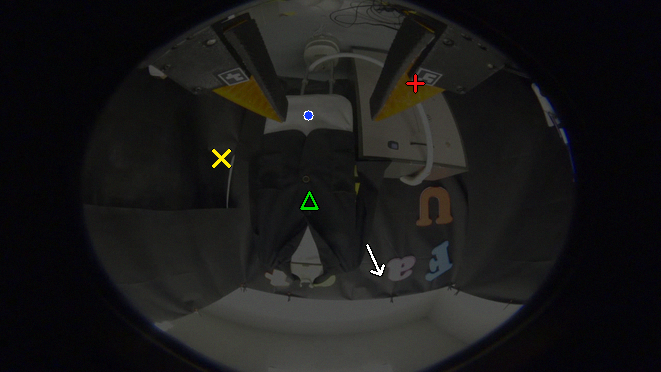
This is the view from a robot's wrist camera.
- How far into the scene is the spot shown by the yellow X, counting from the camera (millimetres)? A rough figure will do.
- ~974 millimetres
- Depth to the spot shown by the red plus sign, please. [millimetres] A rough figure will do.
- ~75 millimetres
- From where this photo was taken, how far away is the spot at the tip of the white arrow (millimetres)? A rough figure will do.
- ~885 millimetres
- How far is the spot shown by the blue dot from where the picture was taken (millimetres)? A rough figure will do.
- ~543 millimetres
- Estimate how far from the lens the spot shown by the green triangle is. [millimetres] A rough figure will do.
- ~542 millimetres
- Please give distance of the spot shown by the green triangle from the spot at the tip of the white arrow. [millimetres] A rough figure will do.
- ~810 millimetres
